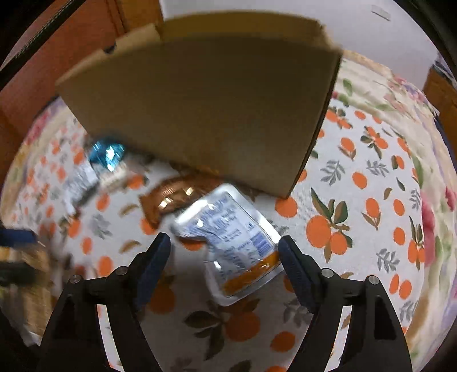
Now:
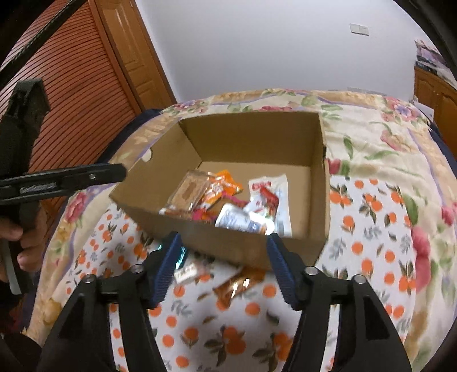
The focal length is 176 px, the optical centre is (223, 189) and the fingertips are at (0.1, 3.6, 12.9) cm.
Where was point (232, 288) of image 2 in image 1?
[164, 197]
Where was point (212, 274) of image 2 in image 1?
[145, 178]
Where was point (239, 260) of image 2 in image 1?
[187, 160]
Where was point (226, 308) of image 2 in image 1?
[153, 230]
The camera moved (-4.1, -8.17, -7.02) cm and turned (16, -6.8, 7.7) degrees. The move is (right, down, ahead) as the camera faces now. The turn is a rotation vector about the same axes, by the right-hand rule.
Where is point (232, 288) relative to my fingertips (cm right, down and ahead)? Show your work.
Same point in image 1: (164, 197)
Lens distortion: large, but it mostly cancels out here
Corrected for the turn = (164, 197) rotated by (-16, 6.8, -7.7) degrees = (189, 254)
Parallax in x = 189 - 232 = -43 px
Pixels from centre = 189 - 223 = -34 px
Depth = (focal length × move right - pixels from centre × move ahead) / parallax = (176 × (-4.1) - (-34) × (-7.02)) / (-43) = (-721.6 - 238.68) / (-43) = -960.28 / (-43) = 22.3 cm
Right of the camera ≈ 1.2 cm
Down from the camera ≈ 14.0 cm
Offset = (right, down, depth) - fingertips = (1.2, 14.0, 22.3) - (0.1, 3.6, 12.9) = (1.1, 10.4, 9.4) cm
Would closing now pinch that exact spot? no
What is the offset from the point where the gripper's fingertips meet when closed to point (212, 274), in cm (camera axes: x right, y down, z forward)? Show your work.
Same point in image 1: (145, 178)
Lens distortion: too large to triangulate
Estimated depth ≈ 24.6 cm
Right of the camera ≈ -1.7 cm
Down from the camera ≈ 12.9 cm
Offset = (right, down, depth) - fingertips = (-1.7, 12.9, 24.6) - (0.1, 3.6, 12.9) = (-1.8, 9.3, 11.7) cm
Would closing now pinch that exact spot? no
